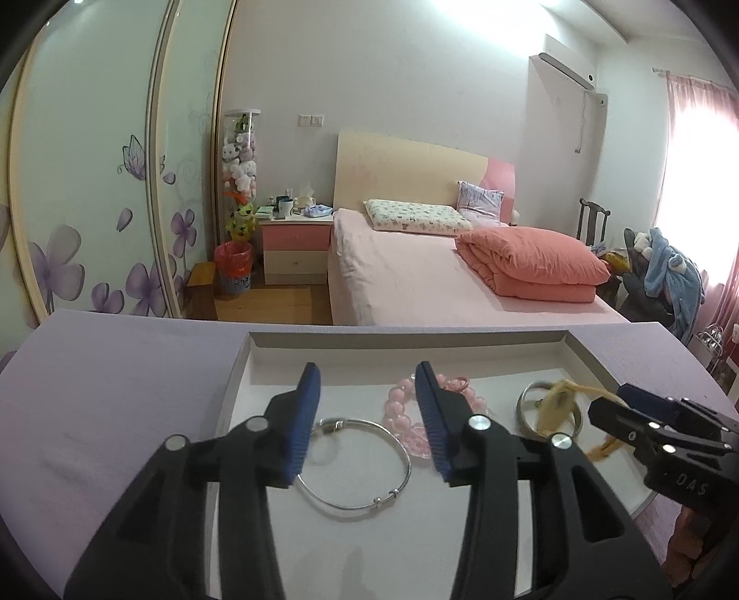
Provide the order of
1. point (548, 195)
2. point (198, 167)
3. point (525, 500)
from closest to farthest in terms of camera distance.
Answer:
point (525, 500) → point (198, 167) → point (548, 195)

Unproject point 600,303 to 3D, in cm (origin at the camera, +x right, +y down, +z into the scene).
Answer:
(126.3, 1.4, 116.3)

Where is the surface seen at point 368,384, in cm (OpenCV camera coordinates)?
(0.0, 6.5, 21.8)

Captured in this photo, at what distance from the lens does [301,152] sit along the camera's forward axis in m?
1.752

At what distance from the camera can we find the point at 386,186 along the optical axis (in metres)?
1.908

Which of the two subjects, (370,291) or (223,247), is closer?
(370,291)

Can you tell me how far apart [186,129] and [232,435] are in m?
1.741

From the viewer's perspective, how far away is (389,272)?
1.152m

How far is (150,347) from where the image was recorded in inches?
8.39

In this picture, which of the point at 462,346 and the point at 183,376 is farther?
the point at 462,346

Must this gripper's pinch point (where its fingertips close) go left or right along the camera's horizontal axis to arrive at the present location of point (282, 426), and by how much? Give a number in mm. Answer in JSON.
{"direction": "left", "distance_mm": 25}

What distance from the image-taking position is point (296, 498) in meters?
0.130

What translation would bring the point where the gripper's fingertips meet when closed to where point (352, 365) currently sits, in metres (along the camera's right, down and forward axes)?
(-0.013, 0.017, 0.093)

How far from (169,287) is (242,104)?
134.2 cm

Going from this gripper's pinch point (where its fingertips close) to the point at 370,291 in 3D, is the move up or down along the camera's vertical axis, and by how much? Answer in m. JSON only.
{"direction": "up", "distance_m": 0.068}

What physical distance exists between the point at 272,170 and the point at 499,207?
5.735ft

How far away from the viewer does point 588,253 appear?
3.533ft

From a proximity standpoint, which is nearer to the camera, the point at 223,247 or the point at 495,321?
the point at 495,321

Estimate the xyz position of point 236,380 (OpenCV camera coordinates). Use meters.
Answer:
(-0.089, 0.053, 0.172)

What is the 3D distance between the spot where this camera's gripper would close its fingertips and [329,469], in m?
0.074

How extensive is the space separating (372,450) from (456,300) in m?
0.918

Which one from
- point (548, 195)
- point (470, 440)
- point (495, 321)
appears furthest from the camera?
point (548, 195)

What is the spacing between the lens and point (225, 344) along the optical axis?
0.782ft

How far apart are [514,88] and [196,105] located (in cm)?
239.9

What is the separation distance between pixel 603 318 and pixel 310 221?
1.722 meters

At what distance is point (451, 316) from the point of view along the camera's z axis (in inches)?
36.23

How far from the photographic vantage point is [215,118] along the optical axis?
1.445 meters
